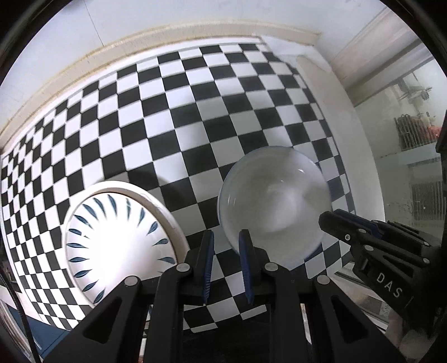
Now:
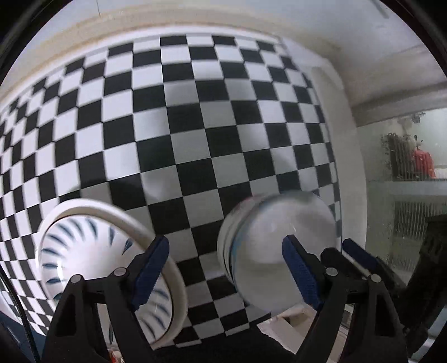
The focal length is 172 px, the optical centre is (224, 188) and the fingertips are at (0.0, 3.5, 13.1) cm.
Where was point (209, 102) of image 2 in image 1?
[204, 100]
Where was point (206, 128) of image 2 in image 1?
[203, 120]
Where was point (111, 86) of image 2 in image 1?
[123, 100]
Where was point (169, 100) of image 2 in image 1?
[171, 104]
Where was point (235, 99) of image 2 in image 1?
[226, 94]
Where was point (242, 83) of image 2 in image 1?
[230, 81]
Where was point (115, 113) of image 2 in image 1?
[129, 120]
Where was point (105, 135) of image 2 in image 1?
[122, 137]
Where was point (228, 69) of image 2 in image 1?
[217, 72]
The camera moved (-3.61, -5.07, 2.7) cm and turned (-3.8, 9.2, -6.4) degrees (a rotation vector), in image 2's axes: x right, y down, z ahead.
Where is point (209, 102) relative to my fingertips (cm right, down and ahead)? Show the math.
Match in image 1: (204, 100)
Lens distortion: significant, but it mostly cancels in the depth
With the camera's turn undone = (204, 100) rotated by (3.8, -9.2, 6.4) degrees = (185, 79)
Disparity in x = 185 - 209 = -24 px
Pixels from centre = 185 - 224 = -39 px
Depth = (focal length * move right - pixels from centre * move ahead) / disparity = (172 * (-3.61) - (-39) * 2.7) / (-24) = (-620.92 - (-105.3)) / (-24) = -515.62 / (-24) = 21.5 cm
Right of the camera ~ -1.9 cm
Down from the camera ~ -11.7 cm
Offset = (right, down, depth) - fingertips = (-1.9, -11.7, 21.5) - (0.0, 3.5, 13.1) = (-1.9, -15.2, 8.4) cm
Between the fingers? no
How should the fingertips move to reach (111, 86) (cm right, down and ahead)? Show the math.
Match in image 1: (123, 100)
Lens distortion: too large to triangulate
Estimated depth ~ 17.3 cm
Right of the camera ~ -16.0 cm
Down from the camera ~ -14.5 cm
Offset = (right, down, depth) - fingertips = (-16.0, -14.5, 17.3) - (0.0, 3.5, 13.1) = (-16.0, -18.0, 4.2) cm
Between the fingers? no
